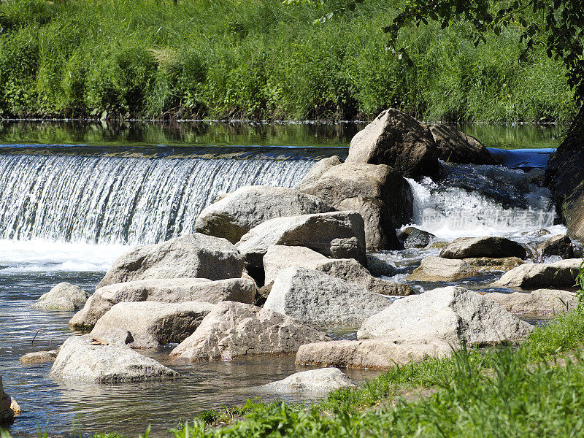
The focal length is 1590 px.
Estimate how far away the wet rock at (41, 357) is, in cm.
1262.5
